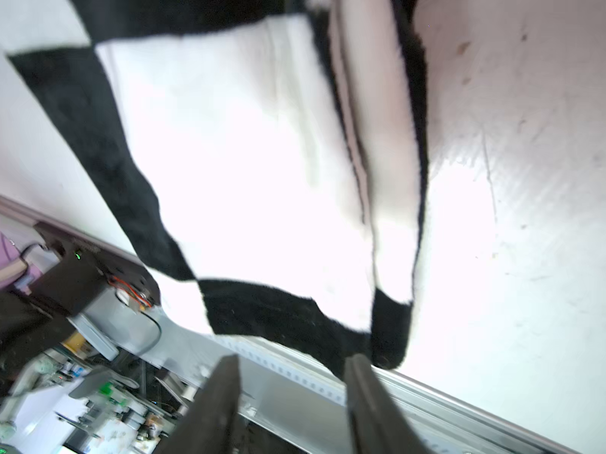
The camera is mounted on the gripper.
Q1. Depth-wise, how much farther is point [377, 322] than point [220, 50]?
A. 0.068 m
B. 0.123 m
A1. A

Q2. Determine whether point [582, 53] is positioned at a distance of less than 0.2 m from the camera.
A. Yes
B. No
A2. A

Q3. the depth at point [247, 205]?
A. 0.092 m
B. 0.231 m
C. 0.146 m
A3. C

